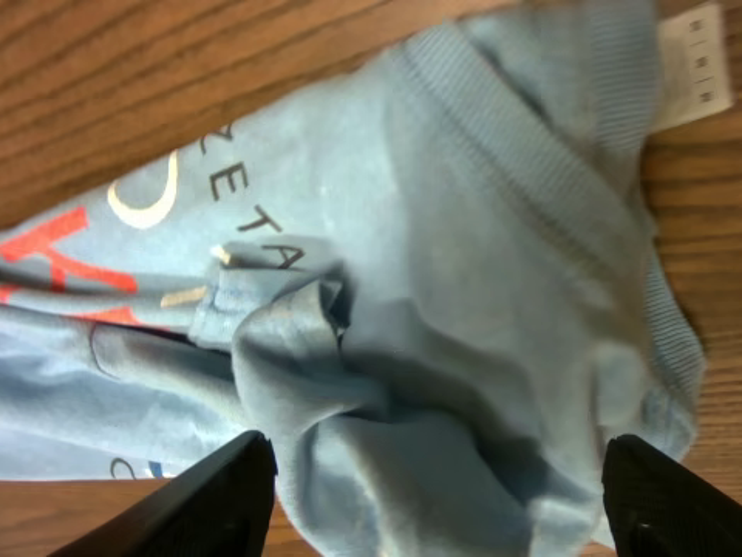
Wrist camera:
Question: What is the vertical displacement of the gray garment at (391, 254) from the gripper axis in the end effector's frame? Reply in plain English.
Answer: It's 0.6 inches up.

